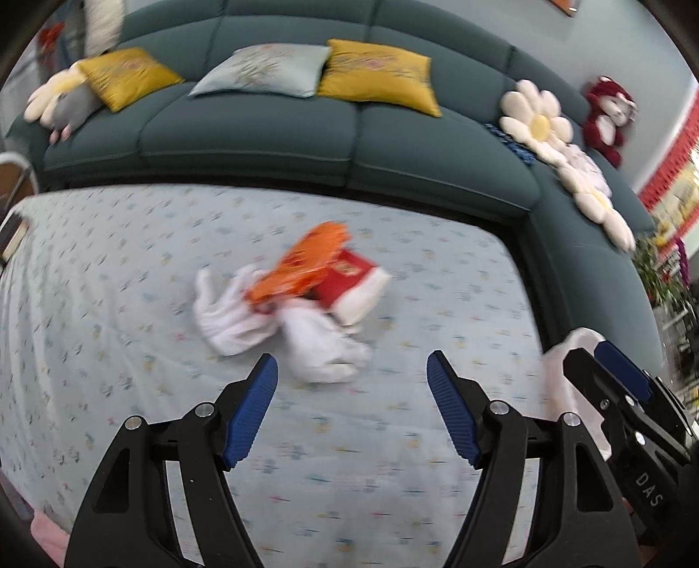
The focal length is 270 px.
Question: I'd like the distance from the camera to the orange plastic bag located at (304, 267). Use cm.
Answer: 25.7 centimetres

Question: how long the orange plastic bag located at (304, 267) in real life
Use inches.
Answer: 4.5 inches

